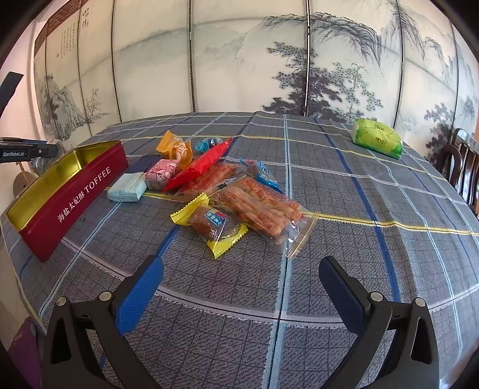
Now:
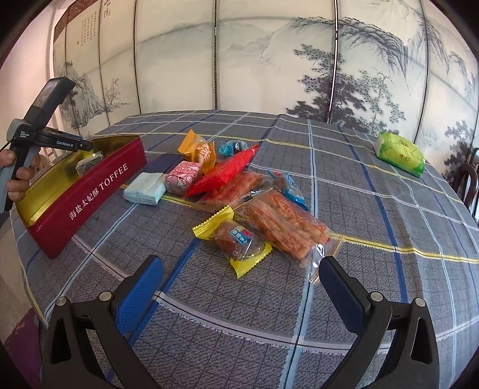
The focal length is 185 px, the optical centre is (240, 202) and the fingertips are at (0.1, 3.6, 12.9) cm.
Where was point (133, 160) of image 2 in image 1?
[115, 164]
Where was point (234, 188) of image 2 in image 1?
[209, 178]
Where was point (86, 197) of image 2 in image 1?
[72, 200]
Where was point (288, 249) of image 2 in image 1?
[262, 227]
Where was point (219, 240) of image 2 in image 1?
[195, 223]
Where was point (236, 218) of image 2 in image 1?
[211, 204]
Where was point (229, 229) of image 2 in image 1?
[203, 212]
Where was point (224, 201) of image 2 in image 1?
[200, 189]
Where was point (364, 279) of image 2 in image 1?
[344, 252]
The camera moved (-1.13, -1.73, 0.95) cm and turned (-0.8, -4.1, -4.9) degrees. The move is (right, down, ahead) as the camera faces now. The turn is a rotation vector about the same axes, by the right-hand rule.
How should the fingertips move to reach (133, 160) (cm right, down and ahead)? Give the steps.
In image 1: (115, 164)
Lens distortion: too large to triangulate
Depth by eye ≈ 25.6 cm
Right of the camera ≈ -17.3 cm
Down from the camera ≈ -6.9 cm
From the fingertips = (right, down, depth) - fingertips = (-17.3, -6.9, 25.6) - (0.1, 3.6, 12.9) = (-17.4, -10.5, 12.7) cm
Is that point where the fingertips would close? no
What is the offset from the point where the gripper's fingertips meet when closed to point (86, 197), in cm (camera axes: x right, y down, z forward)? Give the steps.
In image 1: (72, 200)
Lens distortion: too large to triangulate
Depth by eye ≈ 17.5 cm
Right of the camera ≈ -19.8 cm
Down from the camera ≈ -0.8 cm
From the fingertips = (right, down, depth) - fingertips = (-19.8, -0.8, 17.5) - (0.1, 3.6, 12.9) = (-19.9, -4.4, 4.6) cm
Is that point where the fingertips would close? no
